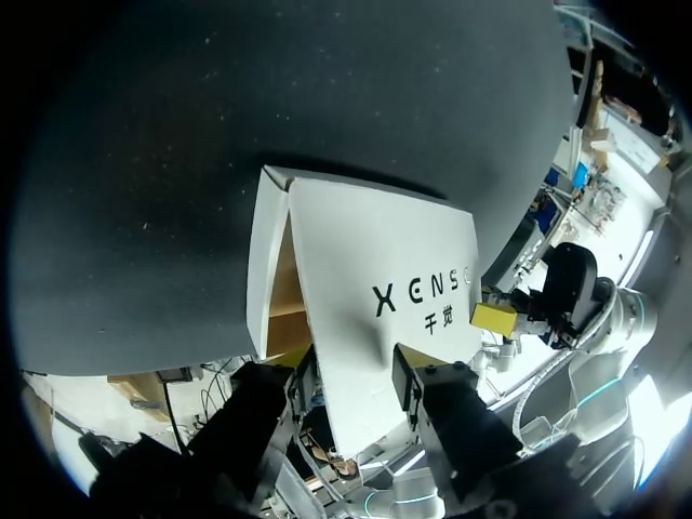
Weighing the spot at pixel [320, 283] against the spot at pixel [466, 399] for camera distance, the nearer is the spot at pixel [466, 399].
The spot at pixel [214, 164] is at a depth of 0.094 meters.
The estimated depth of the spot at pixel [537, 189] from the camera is 0.454 meters.
